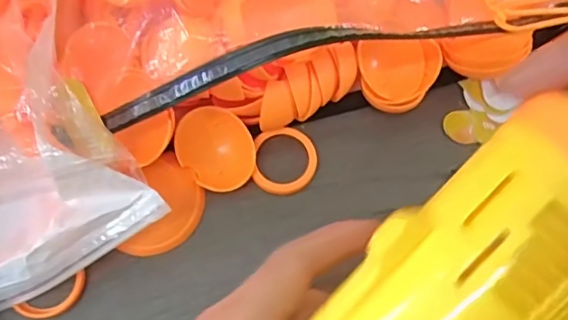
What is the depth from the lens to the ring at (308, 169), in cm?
27.3
